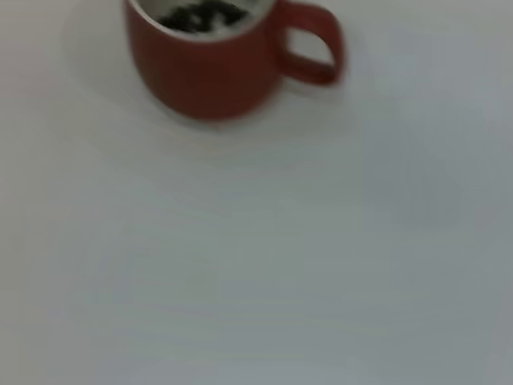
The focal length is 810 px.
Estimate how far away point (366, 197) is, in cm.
48.9
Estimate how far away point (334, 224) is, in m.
0.484
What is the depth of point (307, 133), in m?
0.499
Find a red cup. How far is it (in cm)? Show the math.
Position in the image: (204, 48)
Endpoints: (127, 34), (342, 34)
Apparent span = 342 − 127 = 215 px
True span ≈ 11.8 cm
Distance = focal length × true span / apparent span = 810 × 11.8 / 215 = 44.5 cm
